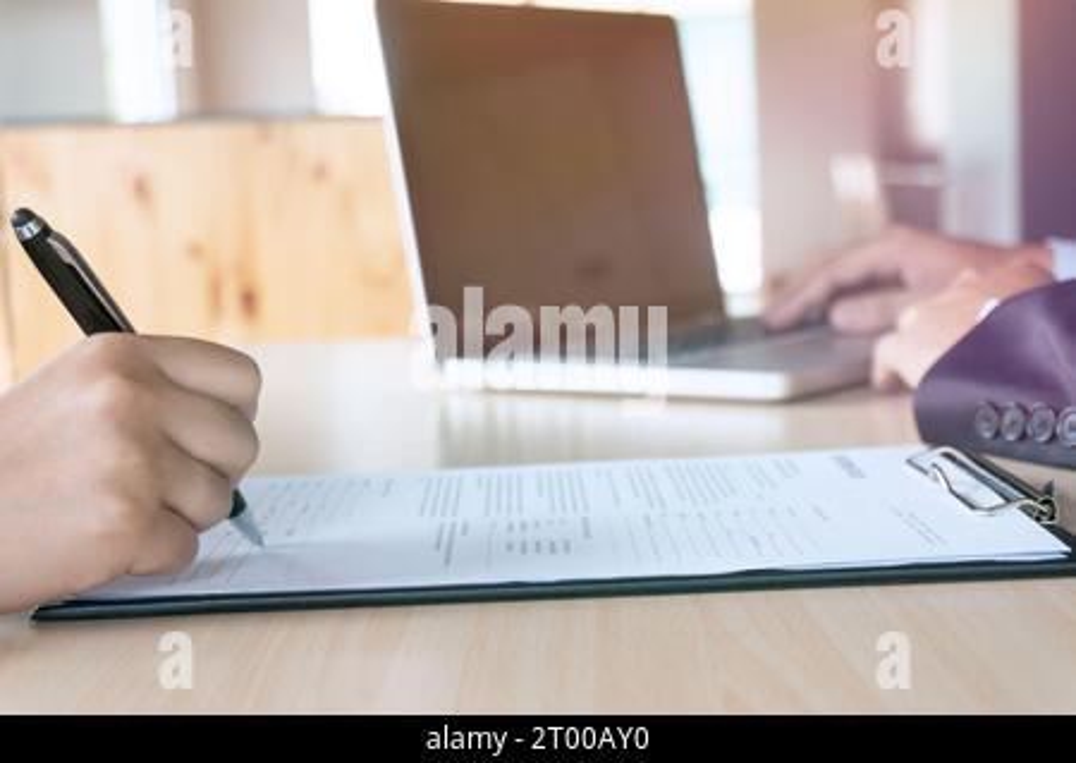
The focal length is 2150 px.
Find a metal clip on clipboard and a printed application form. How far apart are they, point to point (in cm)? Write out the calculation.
Metal clip on clipboard: pixel (988, 481), depth ≈ 67.3 cm
Printed application form: pixel (596, 527), depth ≈ 65.5 cm
Gap in the image plane ≈ 12.4 cm
Depth gap = 67.3 - 65.5 = 1.8 cm
Straight-line distance = sqrt(gap in the image plane^2 + depth gap^2) = sqrt(12.4^2 + 1.8^2) = 12.5 cm
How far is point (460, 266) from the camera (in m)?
0.993
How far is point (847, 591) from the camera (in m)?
0.596
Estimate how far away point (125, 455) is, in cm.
59.8
